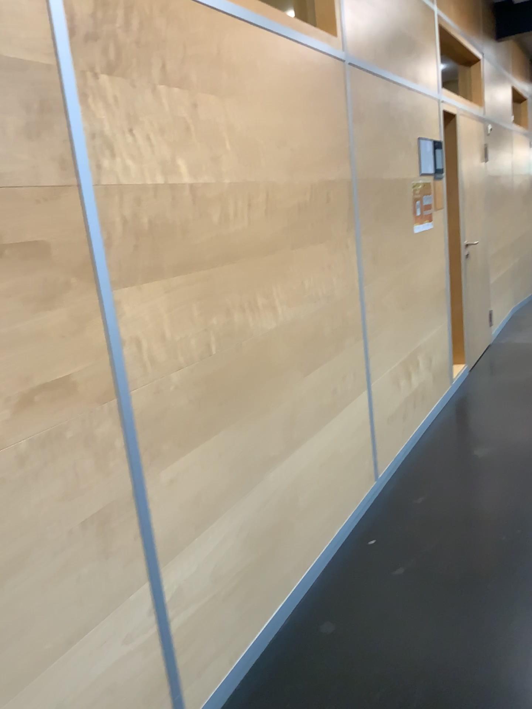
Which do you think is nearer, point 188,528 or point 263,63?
point 188,528

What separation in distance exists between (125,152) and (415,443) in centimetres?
274

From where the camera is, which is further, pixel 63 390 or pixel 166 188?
pixel 166 188

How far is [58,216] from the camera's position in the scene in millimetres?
1256

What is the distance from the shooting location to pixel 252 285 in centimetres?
197

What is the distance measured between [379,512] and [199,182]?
1.86 m

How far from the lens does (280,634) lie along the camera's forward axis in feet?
6.82

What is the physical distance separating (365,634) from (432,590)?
0.35 m

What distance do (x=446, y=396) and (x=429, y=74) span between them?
2.23m

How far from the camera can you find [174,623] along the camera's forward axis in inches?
63.7

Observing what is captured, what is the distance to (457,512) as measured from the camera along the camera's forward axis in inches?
108

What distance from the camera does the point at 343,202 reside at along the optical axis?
8.59 feet

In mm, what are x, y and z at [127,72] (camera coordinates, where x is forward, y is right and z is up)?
(1431, -334, 668)

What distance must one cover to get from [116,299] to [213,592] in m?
0.97

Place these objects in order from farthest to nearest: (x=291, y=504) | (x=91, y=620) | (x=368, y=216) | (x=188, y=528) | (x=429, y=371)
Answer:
(x=429, y=371) > (x=368, y=216) > (x=291, y=504) > (x=188, y=528) > (x=91, y=620)

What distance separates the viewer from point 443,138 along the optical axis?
4.33 metres

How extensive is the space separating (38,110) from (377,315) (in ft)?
6.96

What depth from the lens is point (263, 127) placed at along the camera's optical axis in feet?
6.59

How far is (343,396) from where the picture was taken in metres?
2.65

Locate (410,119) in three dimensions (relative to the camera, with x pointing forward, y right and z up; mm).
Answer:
(3506, 865, 1356)

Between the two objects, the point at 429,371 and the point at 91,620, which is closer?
the point at 91,620

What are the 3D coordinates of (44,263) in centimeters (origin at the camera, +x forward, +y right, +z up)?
(124, -46, 18)

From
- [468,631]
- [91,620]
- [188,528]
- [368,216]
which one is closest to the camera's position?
[91,620]
